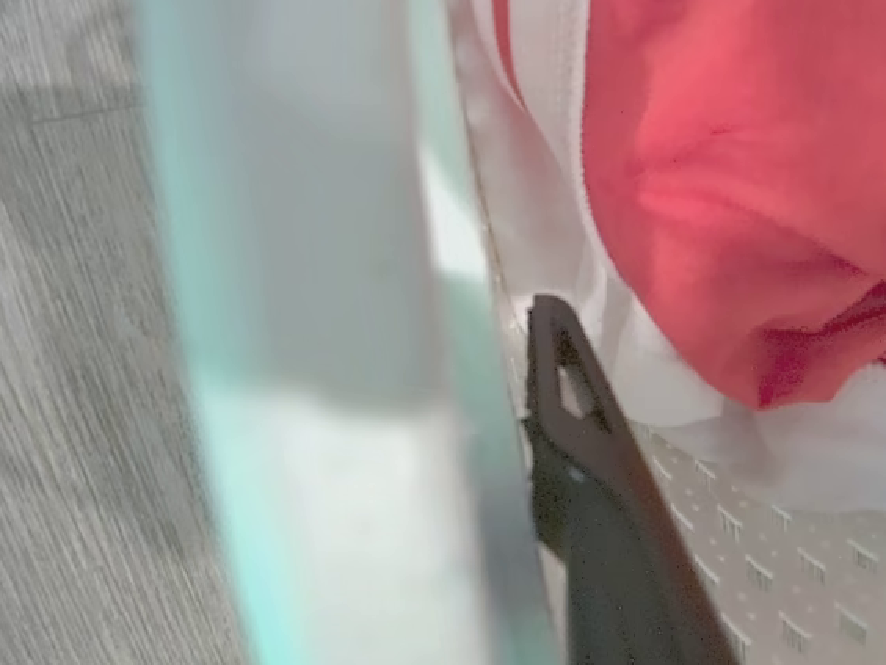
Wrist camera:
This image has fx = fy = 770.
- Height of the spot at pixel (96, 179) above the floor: 0 cm
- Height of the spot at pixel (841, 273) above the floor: 11 cm
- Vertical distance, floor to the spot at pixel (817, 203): 12 cm
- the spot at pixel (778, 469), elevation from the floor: 10 cm
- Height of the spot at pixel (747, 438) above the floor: 10 cm
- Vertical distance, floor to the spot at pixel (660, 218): 12 cm
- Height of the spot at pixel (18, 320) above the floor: 0 cm
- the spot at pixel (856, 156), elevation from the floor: 12 cm
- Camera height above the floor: 24 cm
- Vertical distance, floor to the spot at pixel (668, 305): 12 cm
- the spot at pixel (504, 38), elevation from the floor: 13 cm
